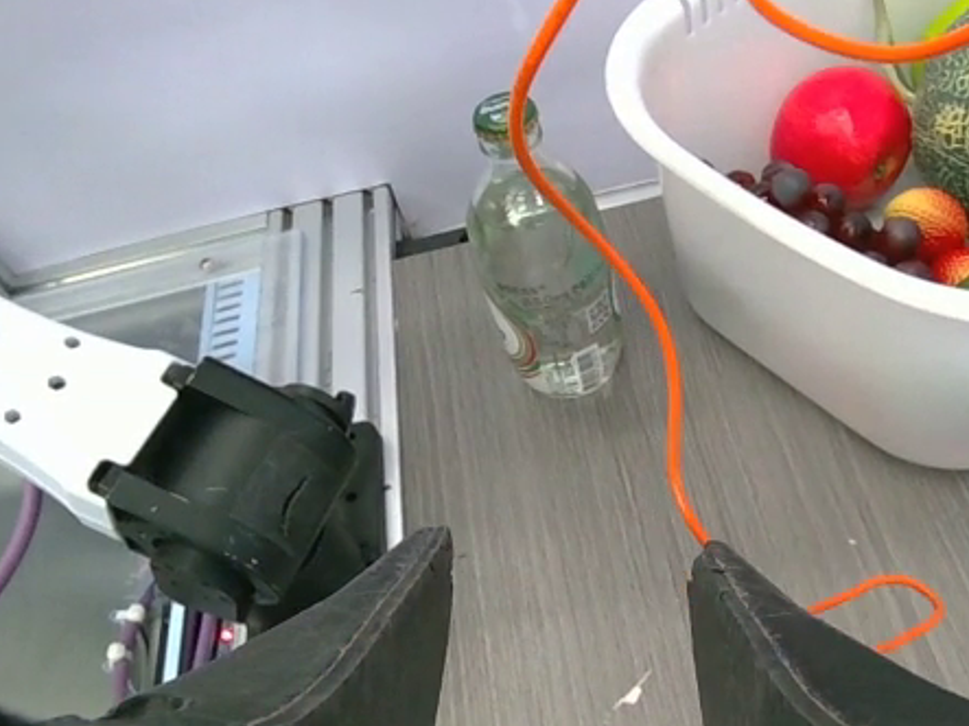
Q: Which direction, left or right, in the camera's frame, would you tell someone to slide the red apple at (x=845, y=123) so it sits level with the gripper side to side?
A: left
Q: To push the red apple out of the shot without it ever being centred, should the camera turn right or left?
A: left
